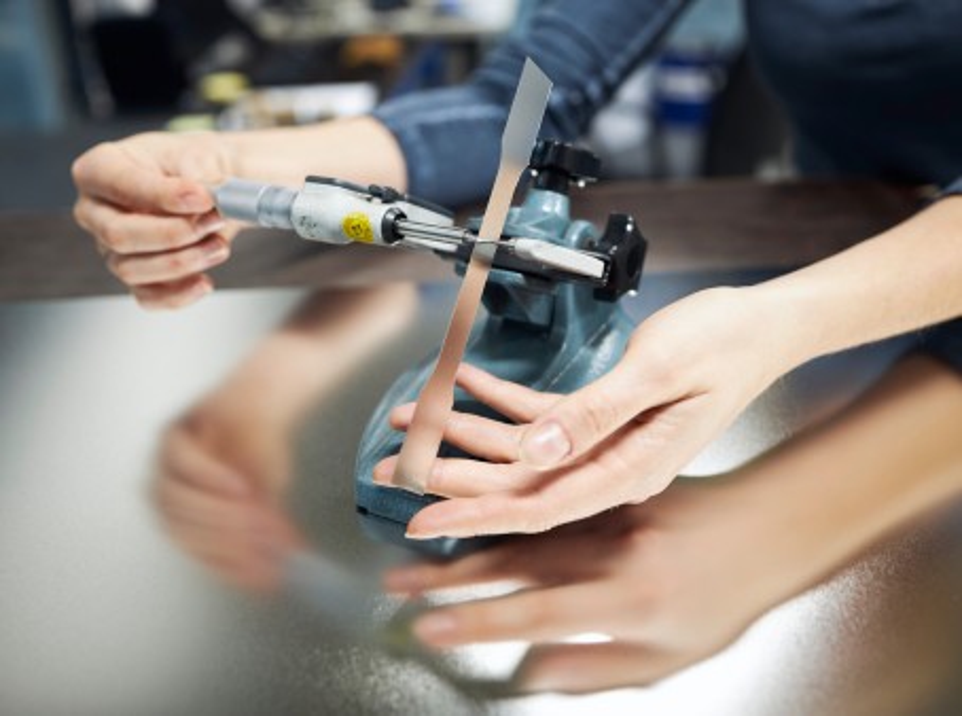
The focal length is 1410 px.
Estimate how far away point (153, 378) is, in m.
0.694
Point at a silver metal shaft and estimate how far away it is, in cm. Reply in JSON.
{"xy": [471, 284], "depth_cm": 54.4}
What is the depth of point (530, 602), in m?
0.529
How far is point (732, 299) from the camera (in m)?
0.571
